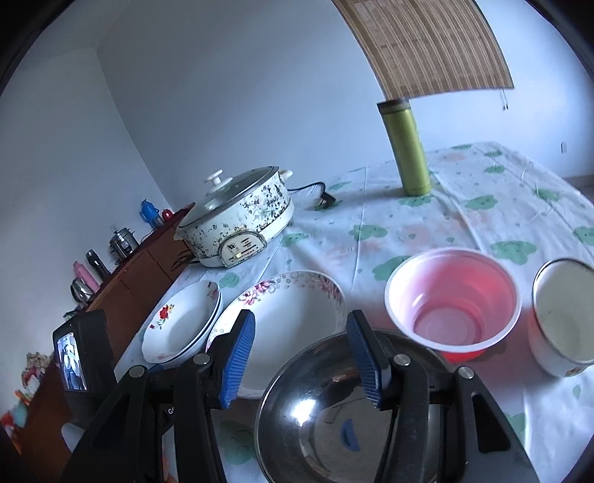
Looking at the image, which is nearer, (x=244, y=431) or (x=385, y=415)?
(x=385, y=415)

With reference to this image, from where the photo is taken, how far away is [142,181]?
214.5cm

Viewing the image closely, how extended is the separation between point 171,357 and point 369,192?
485 millimetres

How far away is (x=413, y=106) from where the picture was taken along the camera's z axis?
1246 millimetres

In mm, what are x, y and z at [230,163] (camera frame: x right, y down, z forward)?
(-637, -861, 1931)

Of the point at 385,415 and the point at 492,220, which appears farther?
the point at 492,220

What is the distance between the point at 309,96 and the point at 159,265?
6.350 feet

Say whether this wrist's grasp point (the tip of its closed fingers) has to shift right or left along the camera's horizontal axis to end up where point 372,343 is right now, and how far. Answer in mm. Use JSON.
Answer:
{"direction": "right", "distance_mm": 28}

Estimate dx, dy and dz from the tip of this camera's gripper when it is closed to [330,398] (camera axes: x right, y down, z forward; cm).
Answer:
(2.2, 7.2, 1.9)

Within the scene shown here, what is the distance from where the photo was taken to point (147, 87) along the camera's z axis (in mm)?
1523

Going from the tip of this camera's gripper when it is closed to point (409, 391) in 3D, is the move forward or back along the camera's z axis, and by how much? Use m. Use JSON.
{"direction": "back", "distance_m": 0.073}

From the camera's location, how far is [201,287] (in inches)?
14.89

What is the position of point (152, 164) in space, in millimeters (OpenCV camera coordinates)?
(-1767, -1095, 2163)

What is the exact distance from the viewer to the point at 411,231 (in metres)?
0.307

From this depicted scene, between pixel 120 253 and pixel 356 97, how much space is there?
2.353m

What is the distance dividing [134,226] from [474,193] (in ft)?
9.020

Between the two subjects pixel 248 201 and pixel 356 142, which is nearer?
pixel 248 201

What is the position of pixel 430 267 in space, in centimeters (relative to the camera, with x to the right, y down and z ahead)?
(12.4, 1.1, 19.1)

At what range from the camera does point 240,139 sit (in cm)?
175.9

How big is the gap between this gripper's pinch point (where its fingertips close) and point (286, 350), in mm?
128

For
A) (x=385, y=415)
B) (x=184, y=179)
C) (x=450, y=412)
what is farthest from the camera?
(x=184, y=179)

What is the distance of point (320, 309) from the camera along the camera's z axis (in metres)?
0.261

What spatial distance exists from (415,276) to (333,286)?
92 millimetres

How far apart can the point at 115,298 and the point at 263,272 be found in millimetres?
1792

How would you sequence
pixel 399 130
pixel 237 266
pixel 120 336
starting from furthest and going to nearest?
pixel 120 336
pixel 237 266
pixel 399 130

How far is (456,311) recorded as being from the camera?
179 millimetres

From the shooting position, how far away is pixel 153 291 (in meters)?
1.755
